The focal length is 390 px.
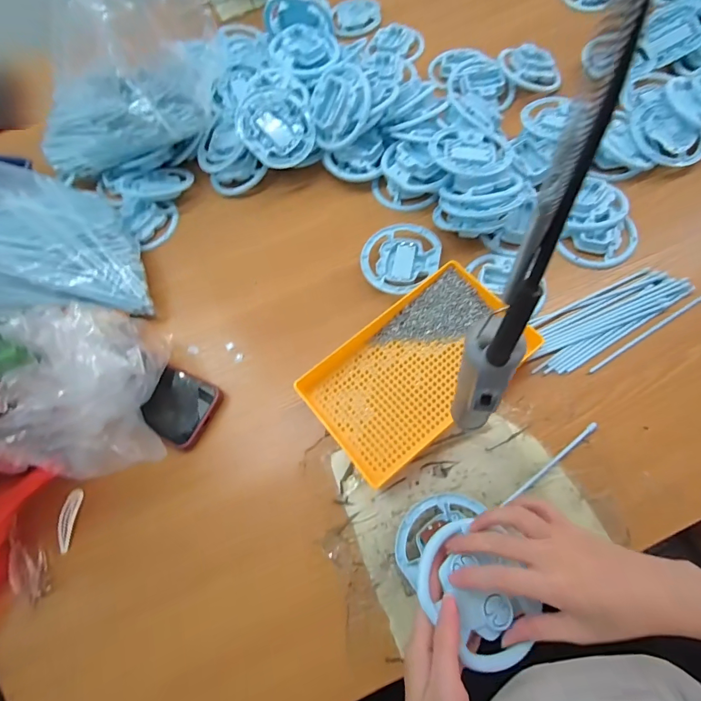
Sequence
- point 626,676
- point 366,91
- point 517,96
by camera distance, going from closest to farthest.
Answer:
point 626,676, point 366,91, point 517,96

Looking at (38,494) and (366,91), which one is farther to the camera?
(366,91)

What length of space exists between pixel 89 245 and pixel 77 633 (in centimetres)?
44.4

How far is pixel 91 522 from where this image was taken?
45.4 centimetres

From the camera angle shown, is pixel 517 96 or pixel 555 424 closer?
pixel 555 424

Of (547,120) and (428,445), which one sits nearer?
(428,445)

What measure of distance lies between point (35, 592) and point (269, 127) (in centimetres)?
62.3

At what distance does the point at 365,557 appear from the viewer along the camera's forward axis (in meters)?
0.389

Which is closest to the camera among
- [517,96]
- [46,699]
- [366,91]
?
[46,699]

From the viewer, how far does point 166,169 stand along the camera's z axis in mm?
643

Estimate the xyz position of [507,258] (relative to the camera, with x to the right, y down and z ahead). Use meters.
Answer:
(0.202, -0.115, 0.483)

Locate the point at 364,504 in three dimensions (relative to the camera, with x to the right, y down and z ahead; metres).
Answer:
(0.017, 0.164, 0.409)

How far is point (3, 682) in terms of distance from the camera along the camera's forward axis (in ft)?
1.317

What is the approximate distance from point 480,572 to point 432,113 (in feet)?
1.783

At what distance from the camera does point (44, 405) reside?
16.25 inches

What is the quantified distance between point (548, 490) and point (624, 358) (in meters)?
0.178

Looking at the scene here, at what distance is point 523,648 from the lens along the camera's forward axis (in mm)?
279

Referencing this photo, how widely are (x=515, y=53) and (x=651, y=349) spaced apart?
0.497m

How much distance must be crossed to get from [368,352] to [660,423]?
0.332 m

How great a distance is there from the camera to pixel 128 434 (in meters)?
0.413

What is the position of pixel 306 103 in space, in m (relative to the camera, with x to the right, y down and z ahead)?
(-0.059, -0.353, 0.575)

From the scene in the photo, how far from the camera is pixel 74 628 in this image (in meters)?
0.422

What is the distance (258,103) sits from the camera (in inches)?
22.22
